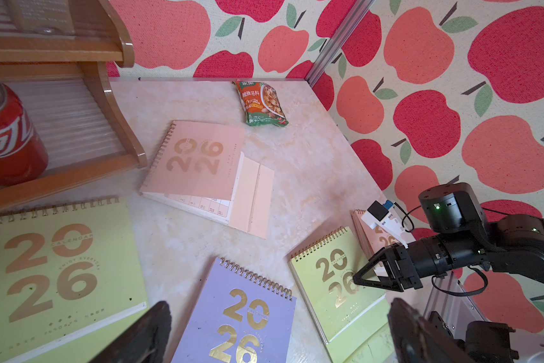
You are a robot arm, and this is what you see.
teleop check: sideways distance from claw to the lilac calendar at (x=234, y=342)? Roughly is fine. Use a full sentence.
To line the gripper up with the lilac calendar at (x=234, y=342), it needs to move 2 inches to the left.

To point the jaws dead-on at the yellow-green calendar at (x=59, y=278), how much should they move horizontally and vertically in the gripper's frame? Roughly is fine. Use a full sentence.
To center the yellow-green calendar at (x=59, y=278) on the tool axis, the gripper moves 9 inches to the left and 4 inches down.

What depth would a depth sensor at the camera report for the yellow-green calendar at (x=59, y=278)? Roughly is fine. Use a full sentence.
In this image, the depth of the yellow-green calendar at (x=59, y=278) is roughly 9 inches.

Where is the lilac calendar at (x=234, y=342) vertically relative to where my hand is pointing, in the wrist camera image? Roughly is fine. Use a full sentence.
Relative to where the jaws point in the wrist view, the lilac calendar at (x=234, y=342) is 9 inches down.

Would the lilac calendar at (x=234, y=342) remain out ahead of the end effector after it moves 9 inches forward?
no

